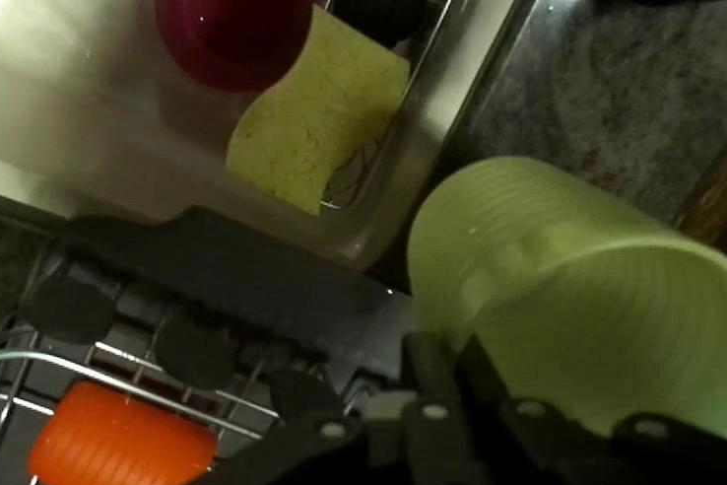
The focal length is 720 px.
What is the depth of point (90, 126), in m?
0.534
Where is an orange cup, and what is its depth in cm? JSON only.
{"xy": [119, 451], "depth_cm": 38.2}
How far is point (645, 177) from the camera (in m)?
0.420
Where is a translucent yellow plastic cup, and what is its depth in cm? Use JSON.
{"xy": [614, 313], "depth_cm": 19.0}
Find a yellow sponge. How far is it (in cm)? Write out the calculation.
Position in the image: (321, 113)
Edges: (267, 192), (369, 39)
Apparent span = √((369 - 267)² + (192 - 39)²) = 184 px
Physical span ≈ 11.3 cm
Depth = focal length × physical span / apparent span = 720 × 11.3 / 184 = 44.2 cm
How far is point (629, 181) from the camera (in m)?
0.421
